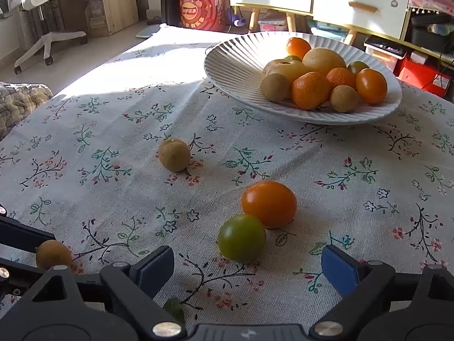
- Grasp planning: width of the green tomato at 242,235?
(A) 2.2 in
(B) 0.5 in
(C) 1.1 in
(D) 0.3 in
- (C) 1.1 in
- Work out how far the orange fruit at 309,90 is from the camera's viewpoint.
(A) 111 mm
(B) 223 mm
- (B) 223 mm
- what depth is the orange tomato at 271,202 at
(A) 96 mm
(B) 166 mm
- (B) 166 mm
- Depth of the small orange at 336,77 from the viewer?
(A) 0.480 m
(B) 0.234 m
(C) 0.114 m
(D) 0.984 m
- (B) 0.234 m
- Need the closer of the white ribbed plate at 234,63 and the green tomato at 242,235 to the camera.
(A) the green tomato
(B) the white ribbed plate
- (A) the green tomato
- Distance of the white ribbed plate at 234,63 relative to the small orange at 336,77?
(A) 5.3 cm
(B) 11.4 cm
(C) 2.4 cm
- (B) 11.4 cm
